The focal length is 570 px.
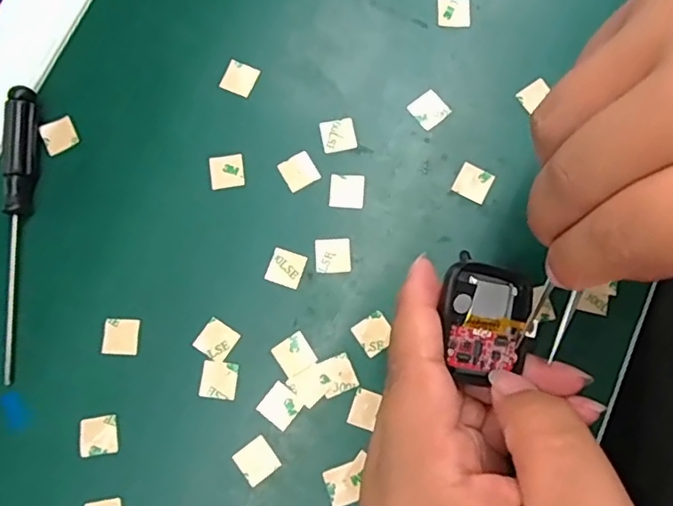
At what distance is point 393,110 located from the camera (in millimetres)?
269

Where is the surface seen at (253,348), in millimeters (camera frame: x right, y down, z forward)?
(-36, 42, 250)

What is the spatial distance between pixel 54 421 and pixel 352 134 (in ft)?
0.602

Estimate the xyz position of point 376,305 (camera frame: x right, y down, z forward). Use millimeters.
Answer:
(17, 23, 252)

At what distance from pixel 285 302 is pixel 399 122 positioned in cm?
9.9

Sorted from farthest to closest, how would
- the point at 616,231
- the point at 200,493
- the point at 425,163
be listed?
the point at 425,163 > the point at 200,493 > the point at 616,231

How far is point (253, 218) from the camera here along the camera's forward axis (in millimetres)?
261

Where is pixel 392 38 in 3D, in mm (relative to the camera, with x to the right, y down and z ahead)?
(27, -104, 277)

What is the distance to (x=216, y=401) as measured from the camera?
0.803ft

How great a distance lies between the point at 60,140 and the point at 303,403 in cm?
16.7

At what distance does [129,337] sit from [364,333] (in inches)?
4.08

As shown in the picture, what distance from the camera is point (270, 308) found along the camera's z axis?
0.829 ft

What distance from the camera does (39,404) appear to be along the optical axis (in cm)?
24.7

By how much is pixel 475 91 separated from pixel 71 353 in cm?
22.0

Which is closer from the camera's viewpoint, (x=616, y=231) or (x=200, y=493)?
(x=616, y=231)

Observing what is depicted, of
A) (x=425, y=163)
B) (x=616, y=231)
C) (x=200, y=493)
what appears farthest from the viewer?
(x=425, y=163)

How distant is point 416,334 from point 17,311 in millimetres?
182

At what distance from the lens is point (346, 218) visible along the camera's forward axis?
0.850ft

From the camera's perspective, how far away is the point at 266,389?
24.6 cm

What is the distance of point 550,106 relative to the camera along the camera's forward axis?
177 millimetres

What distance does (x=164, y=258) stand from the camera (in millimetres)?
258
